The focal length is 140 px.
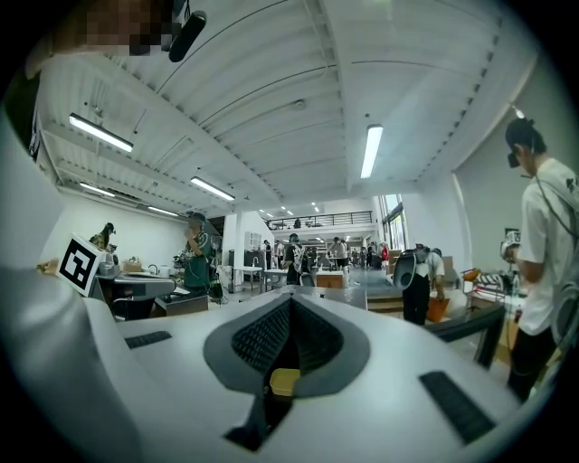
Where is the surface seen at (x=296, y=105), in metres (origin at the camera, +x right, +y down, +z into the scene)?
(0.070, -1.451, 1.265)

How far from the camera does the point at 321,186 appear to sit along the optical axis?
10.763 feet

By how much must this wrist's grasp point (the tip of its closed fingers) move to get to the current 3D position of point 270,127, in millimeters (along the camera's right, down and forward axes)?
(-270, -1444, 1497)

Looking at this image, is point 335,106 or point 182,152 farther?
point 182,152

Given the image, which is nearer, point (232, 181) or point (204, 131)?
point (204, 131)

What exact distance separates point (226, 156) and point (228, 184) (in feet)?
3.756

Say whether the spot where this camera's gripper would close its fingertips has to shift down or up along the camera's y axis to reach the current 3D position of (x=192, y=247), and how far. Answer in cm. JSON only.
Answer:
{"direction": "down", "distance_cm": 16.1}

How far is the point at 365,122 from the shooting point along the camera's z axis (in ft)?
4.591

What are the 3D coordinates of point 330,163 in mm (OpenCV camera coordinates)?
(759, -1249, 2365)

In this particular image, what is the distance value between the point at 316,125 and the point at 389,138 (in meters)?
1.177

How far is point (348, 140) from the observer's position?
1.718 m

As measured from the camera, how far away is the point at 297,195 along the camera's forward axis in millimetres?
3762

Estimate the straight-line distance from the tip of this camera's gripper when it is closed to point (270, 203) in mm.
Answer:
4005

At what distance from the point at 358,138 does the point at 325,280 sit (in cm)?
273.6

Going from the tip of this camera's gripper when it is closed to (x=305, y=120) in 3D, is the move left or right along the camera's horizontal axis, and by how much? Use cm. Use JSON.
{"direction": "right", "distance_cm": 20.2}

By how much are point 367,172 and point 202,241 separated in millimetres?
2650

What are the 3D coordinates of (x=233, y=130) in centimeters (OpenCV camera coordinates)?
(-79.2, -139.0, 158.9)

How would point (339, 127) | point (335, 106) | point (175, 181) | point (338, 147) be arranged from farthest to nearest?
1. point (175, 181)
2. point (338, 147)
3. point (339, 127)
4. point (335, 106)

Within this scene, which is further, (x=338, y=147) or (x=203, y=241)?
(x=338, y=147)

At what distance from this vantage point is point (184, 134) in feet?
4.820

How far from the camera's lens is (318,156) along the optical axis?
2.210 metres

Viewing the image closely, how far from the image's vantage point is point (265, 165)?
248.2 cm

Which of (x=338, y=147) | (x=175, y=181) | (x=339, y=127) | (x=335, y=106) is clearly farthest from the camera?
(x=175, y=181)

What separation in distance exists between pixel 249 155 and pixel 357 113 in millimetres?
1795

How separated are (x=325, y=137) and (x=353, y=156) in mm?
660

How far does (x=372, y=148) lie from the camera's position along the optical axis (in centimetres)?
147.2

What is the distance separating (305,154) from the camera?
216.1 cm
